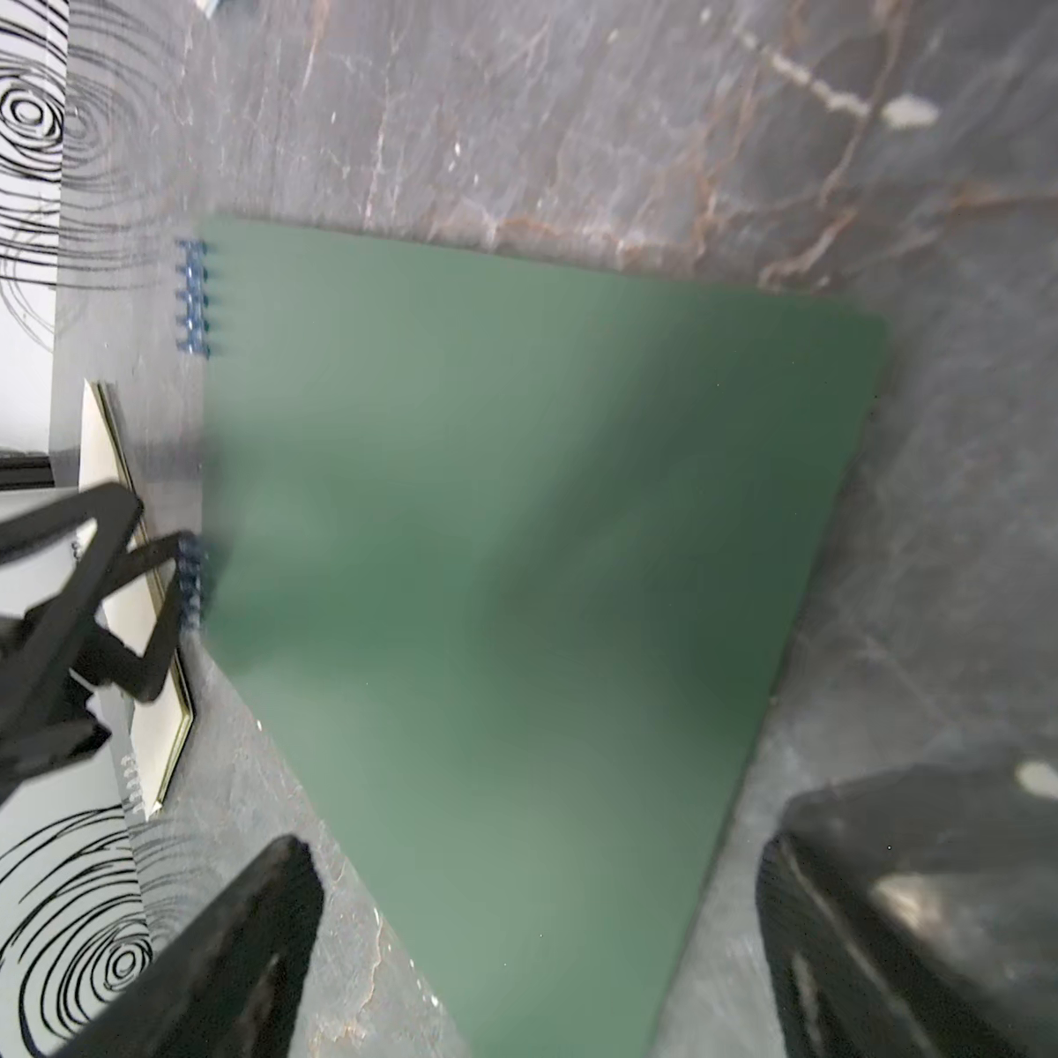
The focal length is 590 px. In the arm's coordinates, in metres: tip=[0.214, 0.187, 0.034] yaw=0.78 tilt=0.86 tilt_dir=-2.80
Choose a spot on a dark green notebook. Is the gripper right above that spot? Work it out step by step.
Dark green notebook: at (488, 550)
Going straight down, the gripper lands at: (642, 798)
Offset right in the picture ≈ -0.044 m
Offset up in the picture ≈ 0.039 m
Picture right, in the arm's axes = (cos(yaw), sin(yaw)) = (cos(0.78), sin(0.78)) = (0.711, 0.703)
Picture up, in the arm's axes = (-sin(yaw), cos(yaw)) = (-0.703, 0.711)
Move = offset right * picture right + offset up * picture up = -0.044 * (0.711, 0.703) + 0.039 * (-0.703, 0.711) = (-0.059, -0.003) m
Target = tip + move = (0.214, 0.187) + (-0.059, -0.003) = (0.155, 0.184) m
Length of the move = sqrt((-0.059)^2 + (-0.003)^2) = 0.059 m
Lined up (within 0.02 m)? 0.059 >= 0.02, so no
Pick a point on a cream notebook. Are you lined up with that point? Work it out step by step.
Cream notebook: at (162, 759)
Going straight down, the gripper lands at: (642, 798)
Offset right in the picture ≈ -0.379 m
Offset up in the picture ≈ -0.136 m, ignoring height (the point only appears above the landing spot because of the viewpoint)
Picture right, in the arm's axes = (cos(yaw), sin(yaw)) = (cos(0.78), sin(0.78)) = (0.711, 0.703)
Picture up, in the arm's axes = (-sin(yaw), cos(yaw)) = (-0.703, 0.711)
Move = offset right * picture right + offset up * picture up = -0.379 * (0.711, 0.703) + (-0.136) * (-0.703, 0.711) = (-0.174, -0.363) m
Target = tip + move = (0.214, 0.187) + (-0.174, -0.363) = (0.040, -0.176) m
Length of the move = sqrt((-0.174)^2 + (-0.363)^2) = 0.403 m
Lined up (within 0.02 m)? 0.403 >= 0.02, so no
